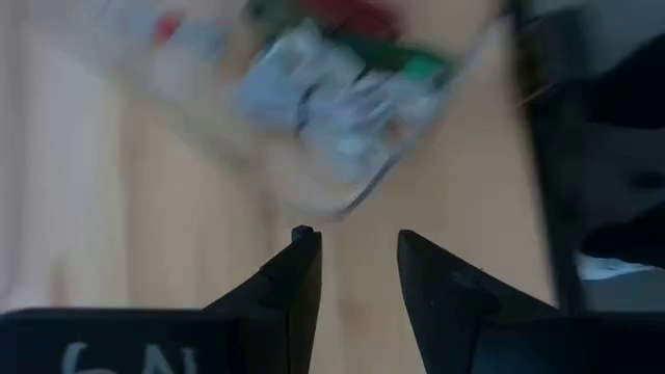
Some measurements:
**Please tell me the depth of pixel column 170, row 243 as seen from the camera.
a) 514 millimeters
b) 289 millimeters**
b

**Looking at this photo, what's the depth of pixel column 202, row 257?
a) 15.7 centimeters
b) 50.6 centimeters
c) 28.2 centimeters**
c

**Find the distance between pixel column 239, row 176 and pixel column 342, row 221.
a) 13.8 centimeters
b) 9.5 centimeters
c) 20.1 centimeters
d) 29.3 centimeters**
b

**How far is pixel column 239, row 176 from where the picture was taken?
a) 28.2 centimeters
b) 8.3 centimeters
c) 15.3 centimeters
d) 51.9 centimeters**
a

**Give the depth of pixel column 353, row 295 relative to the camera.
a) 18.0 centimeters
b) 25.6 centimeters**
b

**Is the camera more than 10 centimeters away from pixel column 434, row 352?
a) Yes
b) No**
b

